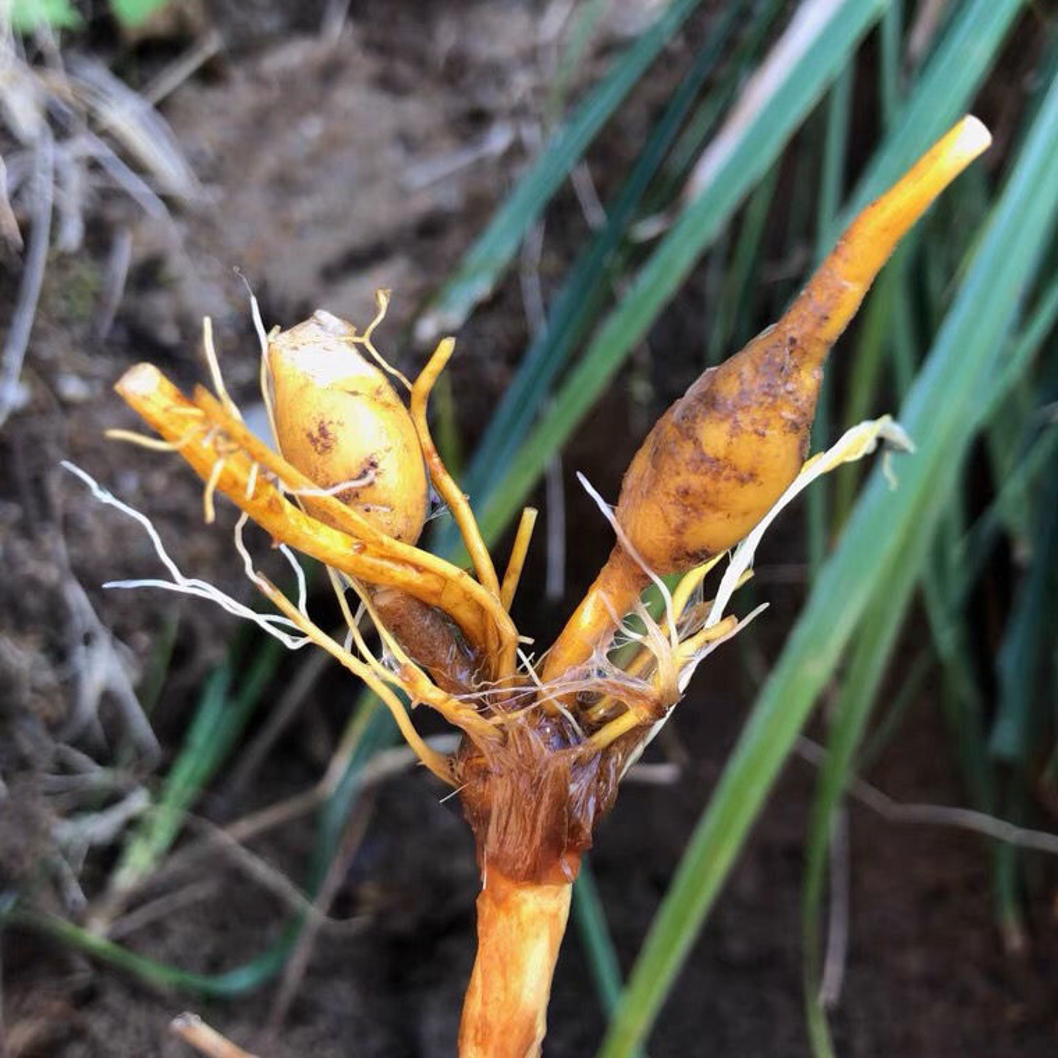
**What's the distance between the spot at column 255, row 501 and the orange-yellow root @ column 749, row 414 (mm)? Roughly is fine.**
50 millimetres

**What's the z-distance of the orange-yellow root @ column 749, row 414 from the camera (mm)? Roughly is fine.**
154 millimetres

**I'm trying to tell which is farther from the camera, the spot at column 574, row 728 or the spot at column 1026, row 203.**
The spot at column 1026, row 203

